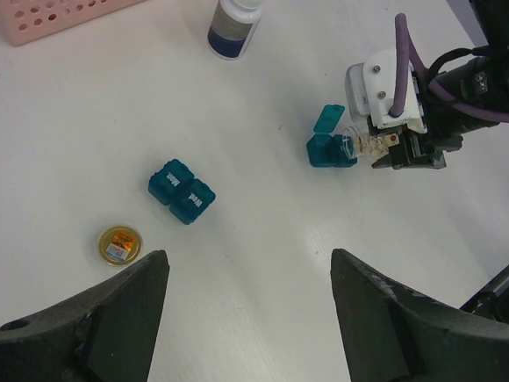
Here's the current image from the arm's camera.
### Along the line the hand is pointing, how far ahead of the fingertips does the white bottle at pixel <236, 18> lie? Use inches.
12.4 inches

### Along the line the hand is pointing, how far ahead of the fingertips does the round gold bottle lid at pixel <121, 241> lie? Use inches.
3.7 inches

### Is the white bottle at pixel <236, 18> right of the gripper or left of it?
left

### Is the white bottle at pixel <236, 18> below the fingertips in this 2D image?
no

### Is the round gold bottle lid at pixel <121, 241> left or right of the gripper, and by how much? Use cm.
left 11.3 centimeters

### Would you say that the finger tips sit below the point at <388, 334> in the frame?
no

